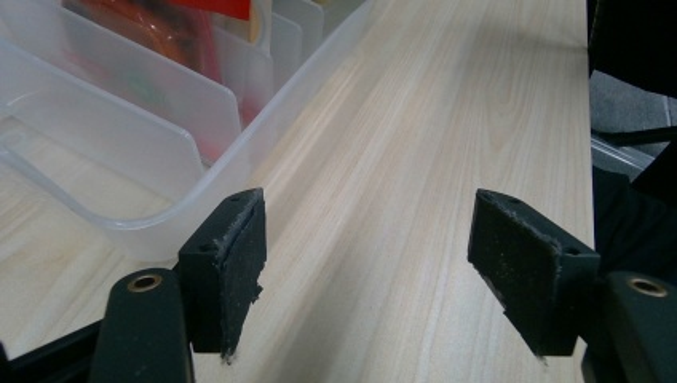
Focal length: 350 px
Input: is pixel (462, 21) behind pixel (353, 206) depth-wise
Reply YES or NO.
Output: YES
Input: Find the depth of the bin wall at pixel (160, 160).
Output: 13.6 cm
Input: Which is further off, pixel (562, 190) or pixel (190, 106)?
Output: pixel (562, 190)
Input: Report the depth value at pixel (423, 209).
Output: 19.4 cm
